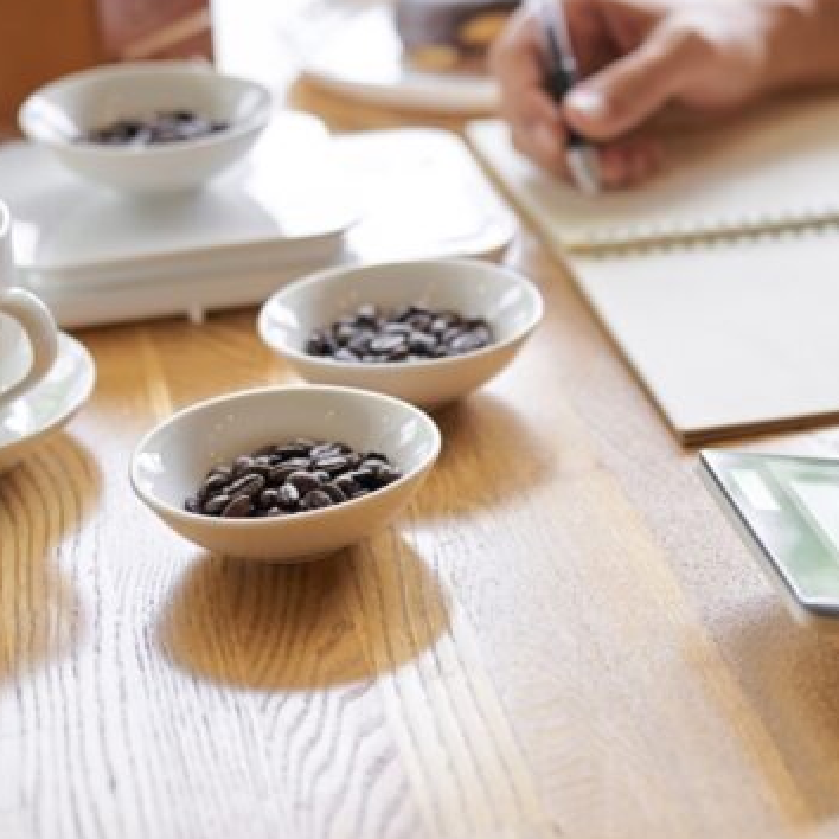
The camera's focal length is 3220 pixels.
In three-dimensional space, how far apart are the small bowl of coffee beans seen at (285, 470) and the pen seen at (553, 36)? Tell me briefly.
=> Somewhere around 315 millimeters.
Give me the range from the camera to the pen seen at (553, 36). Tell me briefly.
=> Close to 1235 millimeters.
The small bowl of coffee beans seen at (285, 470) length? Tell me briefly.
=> Maybe 93 millimeters.
